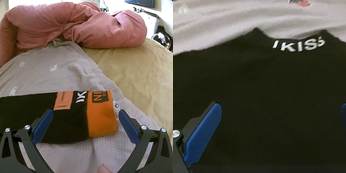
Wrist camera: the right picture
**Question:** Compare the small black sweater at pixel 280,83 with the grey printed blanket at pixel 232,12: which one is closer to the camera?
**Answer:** The small black sweater is the nearer one.

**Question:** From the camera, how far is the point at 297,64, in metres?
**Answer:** 0.212m from the camera.

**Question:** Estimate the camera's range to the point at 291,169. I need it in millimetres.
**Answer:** Estimated at 139mm.

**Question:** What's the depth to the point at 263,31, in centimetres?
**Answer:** Approximately 24.4cm.

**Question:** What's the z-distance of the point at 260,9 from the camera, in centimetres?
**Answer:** Roughly 27.8cm.

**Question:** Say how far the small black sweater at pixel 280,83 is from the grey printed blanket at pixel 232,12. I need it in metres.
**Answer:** About 0.191m, straight-line.

